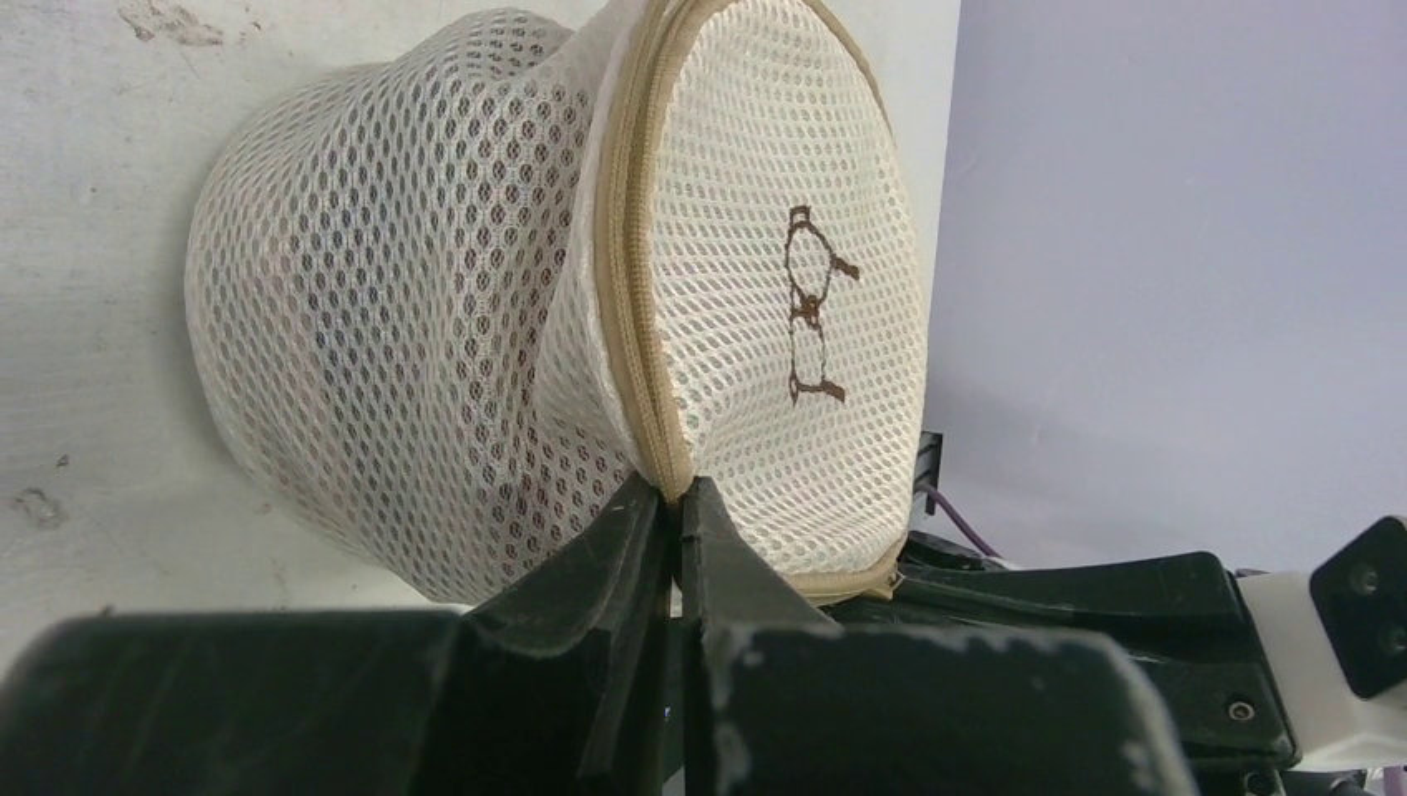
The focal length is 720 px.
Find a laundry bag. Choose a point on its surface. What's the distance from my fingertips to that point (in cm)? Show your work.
Where the fingertips would meet: pixel (674, 488), depth ~ 14.9 cm
Laundry bag: pixel (417, 252), depth ~ 14.2 cm
Ahead = object depth - fingertip depth = 14.2 - 14.9 = -0.7 cm
Right of the fingertips ~ -5.1 cm
Down from the fingertips ~ -4.8 cm
Total distance = sqrt(ahead**2 + right**2 + down**2) = sqrt((-0.7)**2 + (-5.1)**2 + (-4.8)**2) = 7.0 cm
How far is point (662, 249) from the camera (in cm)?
14.1
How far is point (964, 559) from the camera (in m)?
0.46
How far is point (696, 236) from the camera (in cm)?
15.2
